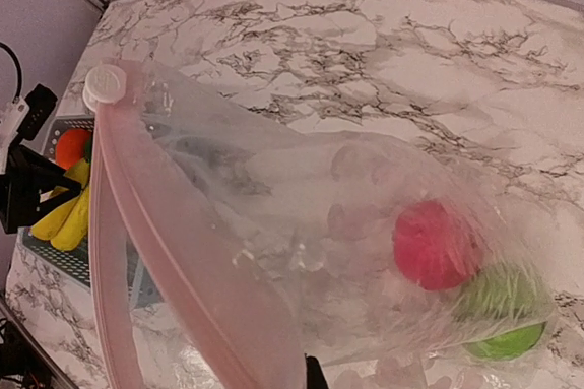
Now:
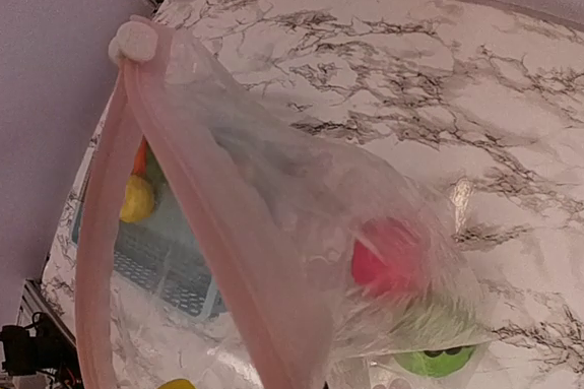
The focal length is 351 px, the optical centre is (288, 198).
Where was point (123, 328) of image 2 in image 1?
[77, 328]
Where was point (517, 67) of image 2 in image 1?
[444, 34]
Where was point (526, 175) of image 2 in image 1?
[456, 142]
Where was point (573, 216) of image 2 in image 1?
[512, 182]
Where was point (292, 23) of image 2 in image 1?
[220, 16]
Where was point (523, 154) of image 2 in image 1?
[452, 121]
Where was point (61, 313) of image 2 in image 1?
[23, 319]
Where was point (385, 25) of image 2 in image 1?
[308, 8]
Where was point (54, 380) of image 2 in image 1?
[21, 386]
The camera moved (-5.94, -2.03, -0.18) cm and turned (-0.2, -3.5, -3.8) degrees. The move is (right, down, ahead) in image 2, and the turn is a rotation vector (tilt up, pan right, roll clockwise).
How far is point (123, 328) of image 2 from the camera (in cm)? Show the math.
Same point in image 1: (77, 328)
Lens distortion: too large to triangulate
Estimated depth ≈ 47.8 cm
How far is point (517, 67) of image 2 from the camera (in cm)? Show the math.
Same point in image 1: (444, 34)
Lens distortion: too large to triangulate
Estimated depth ≈ 33.1 cm
